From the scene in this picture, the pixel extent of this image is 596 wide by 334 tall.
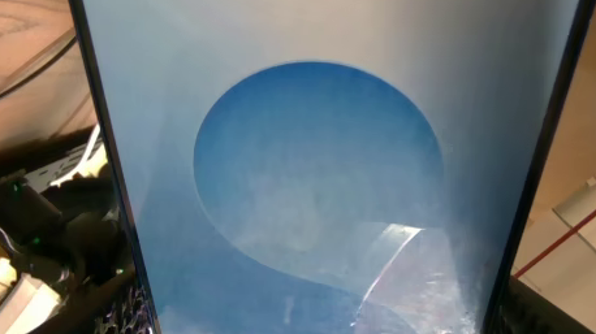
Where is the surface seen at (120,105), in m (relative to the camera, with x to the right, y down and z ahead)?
(-0.030, -0.010, 0.072)

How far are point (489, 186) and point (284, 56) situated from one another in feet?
0.14

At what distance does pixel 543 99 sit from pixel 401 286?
0.145 ft

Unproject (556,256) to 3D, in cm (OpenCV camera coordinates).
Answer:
(173.4, 60.3, 275.8)

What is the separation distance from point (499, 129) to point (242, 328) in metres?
0.07

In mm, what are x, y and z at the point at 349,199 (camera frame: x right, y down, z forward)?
(9, 6, 77)

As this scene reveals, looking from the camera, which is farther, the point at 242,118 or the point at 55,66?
the point at 55,66

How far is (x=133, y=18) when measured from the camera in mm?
65

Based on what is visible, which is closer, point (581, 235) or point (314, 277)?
point (314, 277)

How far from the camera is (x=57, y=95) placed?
19.16 inches

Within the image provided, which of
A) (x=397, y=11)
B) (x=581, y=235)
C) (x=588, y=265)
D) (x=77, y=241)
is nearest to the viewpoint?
(x=397, y=11)

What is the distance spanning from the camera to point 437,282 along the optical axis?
3.28 inches

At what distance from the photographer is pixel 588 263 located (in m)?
2.48

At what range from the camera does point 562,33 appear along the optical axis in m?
0.06

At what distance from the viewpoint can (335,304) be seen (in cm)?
8.8

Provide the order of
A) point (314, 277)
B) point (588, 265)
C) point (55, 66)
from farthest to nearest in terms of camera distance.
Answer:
point (588, 265) > point (55, 66) > point (314, 277)

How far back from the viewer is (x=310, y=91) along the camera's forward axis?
68 mm

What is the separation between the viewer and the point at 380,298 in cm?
8.6

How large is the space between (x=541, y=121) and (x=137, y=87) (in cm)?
6.7

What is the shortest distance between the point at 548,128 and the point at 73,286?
51.3 centimetres

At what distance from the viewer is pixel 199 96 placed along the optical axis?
0.231 feet

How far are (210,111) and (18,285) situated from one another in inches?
21.84

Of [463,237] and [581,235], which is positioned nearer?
[463,237]
